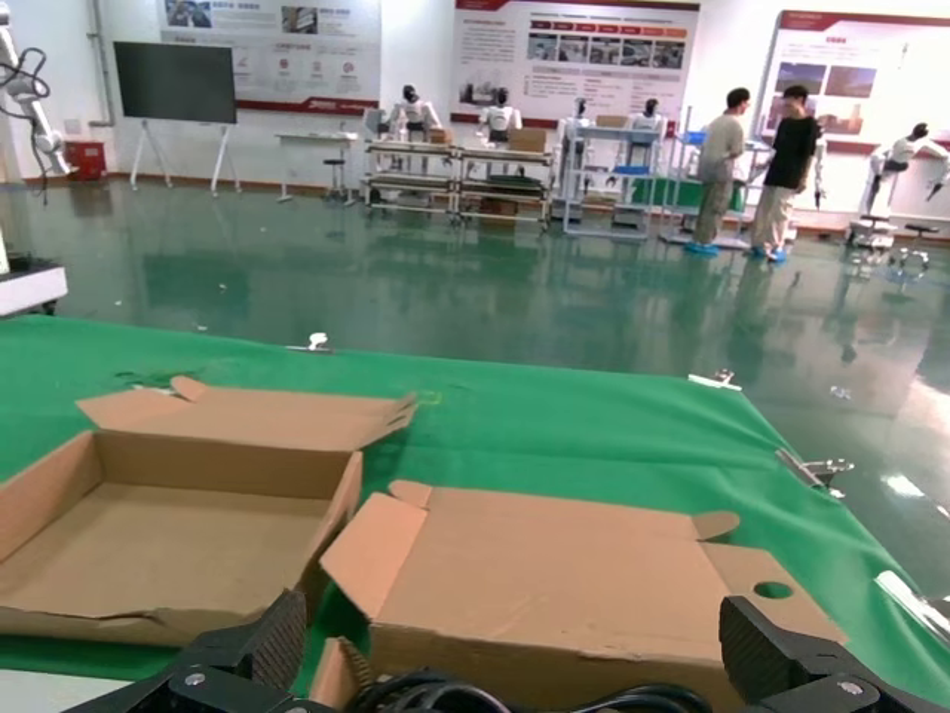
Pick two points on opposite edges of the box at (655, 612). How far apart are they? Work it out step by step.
Actual size ≈ 32.6 cm
Edge pixels: (338, 582), (837, 630)
Apparent size = √((837 − 338)² + (630 − 582)²) = 501 px
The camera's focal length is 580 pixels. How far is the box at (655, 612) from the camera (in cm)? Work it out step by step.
Distance from the camera = focal length × actual size / apparent size = 580 × 32.6 / 501 = 37.7 cm
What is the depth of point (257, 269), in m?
4.319
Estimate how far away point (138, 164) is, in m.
6.486
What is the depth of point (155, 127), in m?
6.392
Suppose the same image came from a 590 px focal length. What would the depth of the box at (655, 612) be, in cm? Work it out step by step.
Distance from the camera = focal length × actual size / apparent size = 590 × 32.6 / 501 = 38.4 cm
